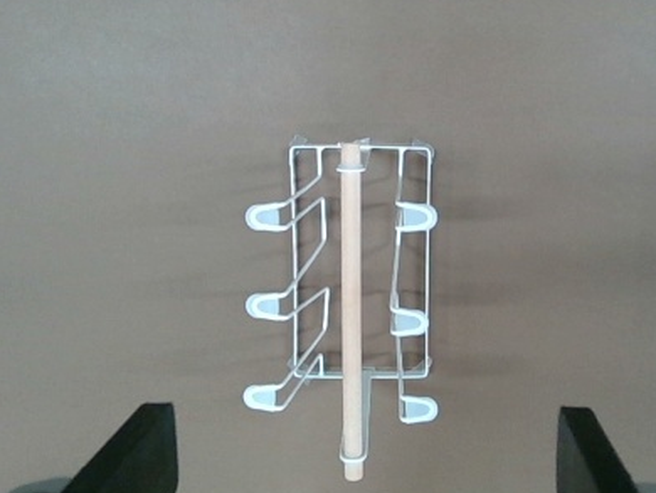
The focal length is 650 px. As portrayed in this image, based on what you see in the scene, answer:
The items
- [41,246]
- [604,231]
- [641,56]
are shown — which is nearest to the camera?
[641,56]

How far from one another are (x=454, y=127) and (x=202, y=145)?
0.787ft

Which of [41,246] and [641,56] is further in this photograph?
[41,246]

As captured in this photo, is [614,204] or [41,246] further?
[41,246]

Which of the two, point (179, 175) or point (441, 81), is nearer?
point (441, 81)

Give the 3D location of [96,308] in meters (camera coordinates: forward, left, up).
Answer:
(0.679, 0.225, -0.060)

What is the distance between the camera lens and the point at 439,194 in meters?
0.62

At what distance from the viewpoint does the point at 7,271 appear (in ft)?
2.23

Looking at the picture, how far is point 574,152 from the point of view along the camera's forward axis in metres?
0.60

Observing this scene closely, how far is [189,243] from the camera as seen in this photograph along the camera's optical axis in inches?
25.77

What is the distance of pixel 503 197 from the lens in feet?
2.01

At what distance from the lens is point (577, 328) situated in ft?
2.08

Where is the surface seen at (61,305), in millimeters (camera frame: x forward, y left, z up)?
(681, 260, -56)

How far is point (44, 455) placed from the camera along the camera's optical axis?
2.359 ft

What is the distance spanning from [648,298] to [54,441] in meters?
0.62

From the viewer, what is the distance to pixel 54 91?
635 mm

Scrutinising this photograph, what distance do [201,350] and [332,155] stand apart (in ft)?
0.78

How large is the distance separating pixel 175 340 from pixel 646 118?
50.9 cm

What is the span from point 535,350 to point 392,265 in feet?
0.55

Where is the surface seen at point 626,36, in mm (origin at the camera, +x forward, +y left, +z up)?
(567, -278, 196)

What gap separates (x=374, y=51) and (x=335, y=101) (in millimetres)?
59

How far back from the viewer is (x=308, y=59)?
1.980 feet

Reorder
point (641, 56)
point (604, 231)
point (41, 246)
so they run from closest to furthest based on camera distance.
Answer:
point (641, 56), point (604, 231), point (41, 246)
